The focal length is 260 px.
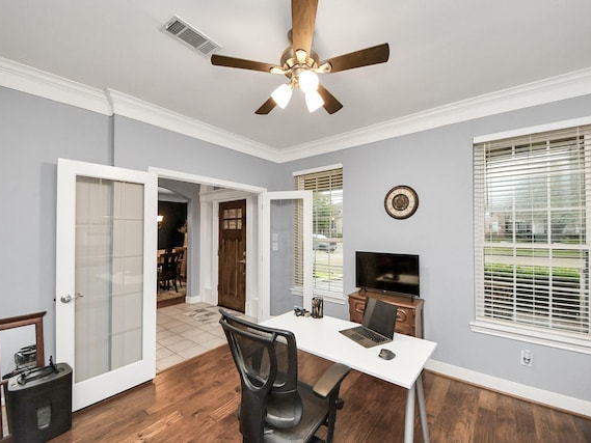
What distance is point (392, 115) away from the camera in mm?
2964

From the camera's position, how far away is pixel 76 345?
234cm

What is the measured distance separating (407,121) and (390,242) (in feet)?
4.73

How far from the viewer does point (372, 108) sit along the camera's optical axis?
279 centimetres

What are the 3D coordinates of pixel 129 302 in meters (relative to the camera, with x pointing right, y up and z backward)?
(-1.66, -0.81, -2.64)

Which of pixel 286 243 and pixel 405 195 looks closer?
pixel 405 195

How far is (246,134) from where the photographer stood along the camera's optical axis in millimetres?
3610

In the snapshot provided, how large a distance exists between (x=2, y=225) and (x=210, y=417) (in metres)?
2.31

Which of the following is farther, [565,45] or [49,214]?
[49,214]

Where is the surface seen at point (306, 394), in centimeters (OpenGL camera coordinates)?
(7, -108, -162)

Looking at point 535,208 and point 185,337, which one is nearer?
point 535,208

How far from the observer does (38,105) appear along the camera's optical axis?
2330mm

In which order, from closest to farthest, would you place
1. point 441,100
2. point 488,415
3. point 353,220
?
point 488,415 → point 441,100 → point 353,220

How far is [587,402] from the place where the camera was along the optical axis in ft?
6.86

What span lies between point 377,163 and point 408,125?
1.82 feet

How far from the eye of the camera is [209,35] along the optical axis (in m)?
1.80

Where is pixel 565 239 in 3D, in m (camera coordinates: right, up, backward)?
(2.42, -0.16, -2.26)

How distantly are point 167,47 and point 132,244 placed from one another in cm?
182

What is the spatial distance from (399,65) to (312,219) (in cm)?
224

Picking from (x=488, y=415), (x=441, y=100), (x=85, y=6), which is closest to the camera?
(x=85, y=6)

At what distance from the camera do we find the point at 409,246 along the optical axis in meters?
3.00

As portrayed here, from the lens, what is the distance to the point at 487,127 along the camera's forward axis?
2.59 m

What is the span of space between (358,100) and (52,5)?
2342 millimetres
